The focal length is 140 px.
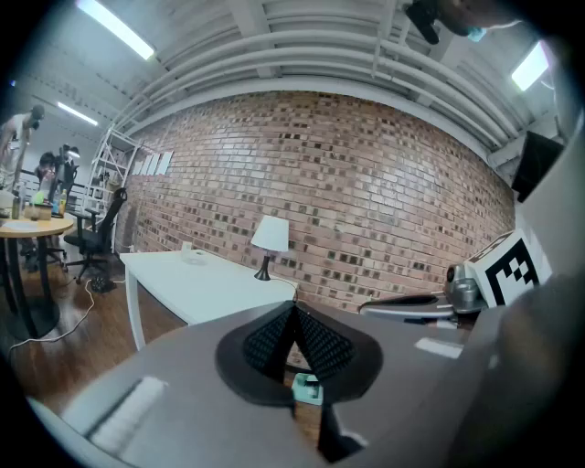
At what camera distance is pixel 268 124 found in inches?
36.87

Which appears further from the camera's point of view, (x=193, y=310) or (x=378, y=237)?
(x=378, y=237)

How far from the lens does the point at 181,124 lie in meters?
1.14

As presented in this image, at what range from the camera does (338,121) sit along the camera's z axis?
85.0 centimetres

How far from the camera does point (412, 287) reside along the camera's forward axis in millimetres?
713

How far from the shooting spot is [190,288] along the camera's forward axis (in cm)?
42.6

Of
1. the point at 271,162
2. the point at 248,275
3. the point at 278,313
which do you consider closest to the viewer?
the point at 278,313

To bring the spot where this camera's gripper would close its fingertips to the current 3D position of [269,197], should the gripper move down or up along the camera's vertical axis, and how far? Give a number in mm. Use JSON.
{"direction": "up", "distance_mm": 298}

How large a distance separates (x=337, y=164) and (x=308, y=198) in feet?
1.04

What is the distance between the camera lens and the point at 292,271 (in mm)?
846

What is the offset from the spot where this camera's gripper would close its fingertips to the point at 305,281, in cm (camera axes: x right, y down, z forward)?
(8.5, 24.4, 72.0)

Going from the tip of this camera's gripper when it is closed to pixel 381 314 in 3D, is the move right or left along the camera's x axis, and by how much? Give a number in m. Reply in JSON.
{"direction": "right", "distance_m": 0.086}

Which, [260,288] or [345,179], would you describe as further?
[345,179]

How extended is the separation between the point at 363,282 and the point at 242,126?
4.993ft

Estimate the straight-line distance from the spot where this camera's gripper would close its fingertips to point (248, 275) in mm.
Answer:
711

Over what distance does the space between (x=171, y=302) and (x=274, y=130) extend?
47.76 inches

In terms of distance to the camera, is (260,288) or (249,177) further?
(249,177)

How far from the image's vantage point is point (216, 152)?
3.276 feet

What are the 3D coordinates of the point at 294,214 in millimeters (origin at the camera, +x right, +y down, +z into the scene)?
(25, -128, 863)

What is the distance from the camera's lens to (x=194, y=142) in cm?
106.0

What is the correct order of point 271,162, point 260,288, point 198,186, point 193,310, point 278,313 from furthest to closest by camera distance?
point 198,186 > point 271,162 > point 260,288 > point 193,310 > point 278,313

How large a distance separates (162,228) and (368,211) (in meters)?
1.77

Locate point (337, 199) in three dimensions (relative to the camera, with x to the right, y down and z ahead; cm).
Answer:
(29.4, -21.9, 82.5)

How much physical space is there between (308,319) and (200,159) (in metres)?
1.45

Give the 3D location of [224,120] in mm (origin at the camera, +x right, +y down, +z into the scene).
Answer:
(-636, -1097, 1018)

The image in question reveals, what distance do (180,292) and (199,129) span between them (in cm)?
156.8

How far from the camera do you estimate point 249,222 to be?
910 millimetres
